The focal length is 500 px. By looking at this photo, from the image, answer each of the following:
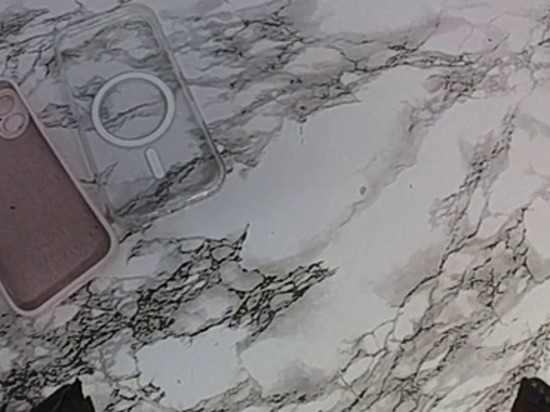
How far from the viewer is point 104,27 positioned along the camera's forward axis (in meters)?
0.332

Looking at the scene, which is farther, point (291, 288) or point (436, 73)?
point (436, 73)

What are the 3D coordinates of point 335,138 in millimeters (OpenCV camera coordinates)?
(40, -44, 326)

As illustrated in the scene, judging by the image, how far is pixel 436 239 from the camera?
12.25 inches

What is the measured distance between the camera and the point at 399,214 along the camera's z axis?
0.314 m

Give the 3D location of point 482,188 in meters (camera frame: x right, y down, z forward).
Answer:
(0.144, -0.010, 0.327)

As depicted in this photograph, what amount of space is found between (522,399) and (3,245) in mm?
282

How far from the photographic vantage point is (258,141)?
0.318 metres

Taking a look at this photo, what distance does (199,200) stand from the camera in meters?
0.300

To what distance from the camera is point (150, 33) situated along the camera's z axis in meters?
0.334

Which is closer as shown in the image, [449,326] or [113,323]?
[113,323]

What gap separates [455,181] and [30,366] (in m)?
0.294

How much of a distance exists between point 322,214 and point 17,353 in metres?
0.203

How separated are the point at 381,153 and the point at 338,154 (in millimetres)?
30

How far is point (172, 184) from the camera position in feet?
0.990

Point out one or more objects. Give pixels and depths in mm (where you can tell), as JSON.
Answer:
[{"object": "pink phone case", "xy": [21, 196], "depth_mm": 284}, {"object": "clear phone case", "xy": [137, 131]}]

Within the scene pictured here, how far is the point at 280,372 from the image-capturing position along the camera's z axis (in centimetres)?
27.4

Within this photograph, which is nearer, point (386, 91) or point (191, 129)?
point (191, 129)
